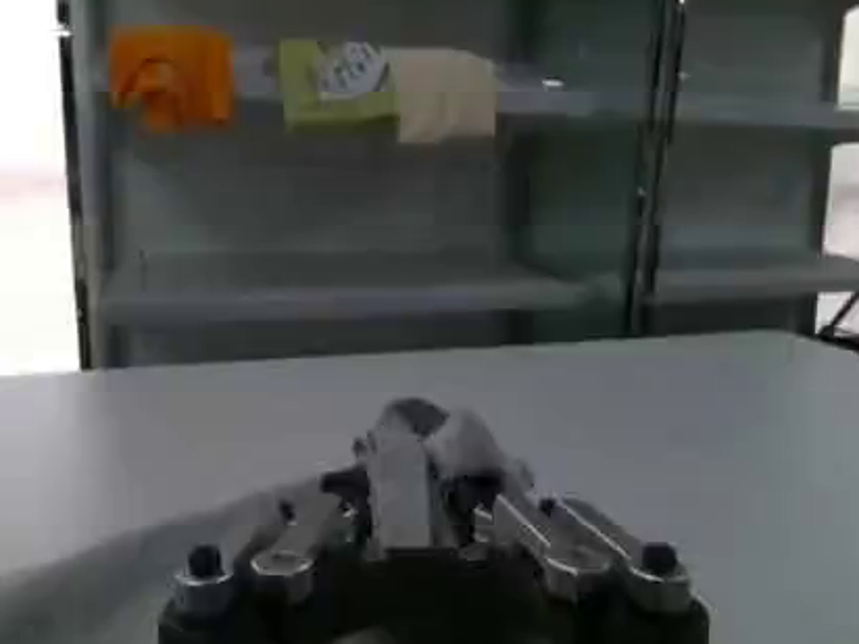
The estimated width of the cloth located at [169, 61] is 18 cm.
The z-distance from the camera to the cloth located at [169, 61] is 104 cm.
